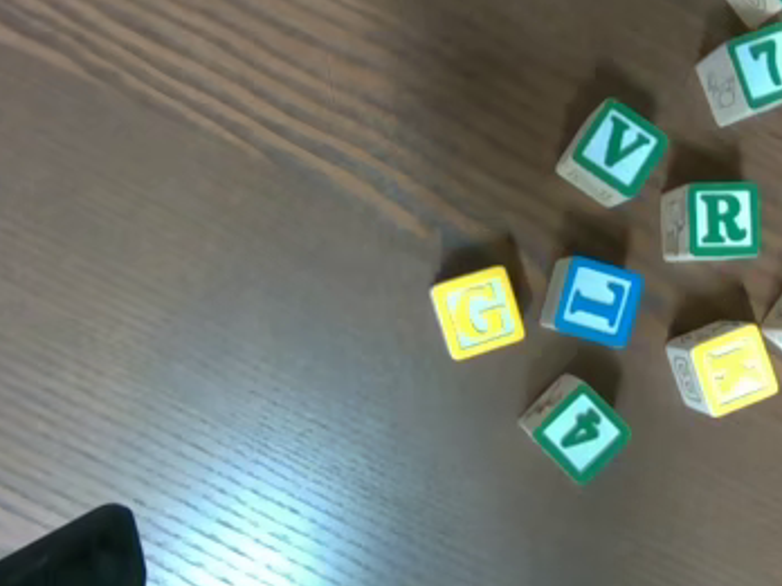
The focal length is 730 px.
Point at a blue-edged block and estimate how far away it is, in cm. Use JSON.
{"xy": [592, 299], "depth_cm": 28.6}
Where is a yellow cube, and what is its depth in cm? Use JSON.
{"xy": [477, 310], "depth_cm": 28.2}
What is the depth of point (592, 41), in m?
0.317
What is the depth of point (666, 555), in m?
0.320
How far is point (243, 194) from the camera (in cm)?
30.2
